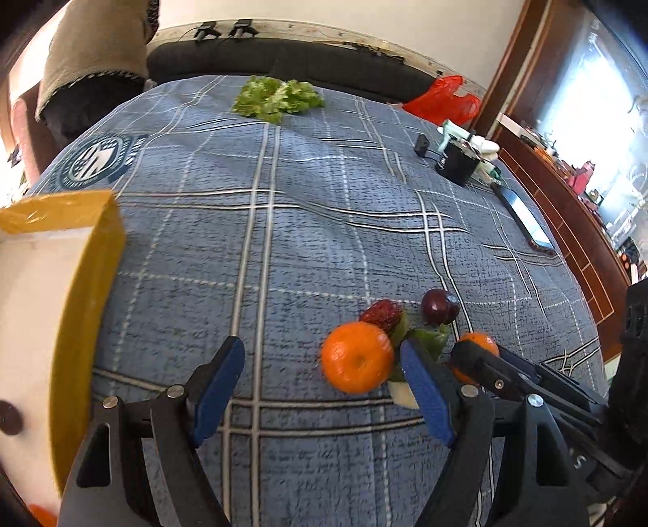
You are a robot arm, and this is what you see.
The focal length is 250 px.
Which is at less depth: point (436, 427) or point (353, 124)?
a: point (436, 427)
b: point (353, 124)
Answer:
a
How far does the camera sit from point (512, 295)?
a: 0.42 meters
b: 0.19 meters
c: 0.28 meters
d: 0.63 meters
Answer:
b
Depth of point (465, 208) from the viewer?
a: 0.12 meters
b: 0.03 meters
c: 0.27 meters
d: 0.06 meters
Answer:
c
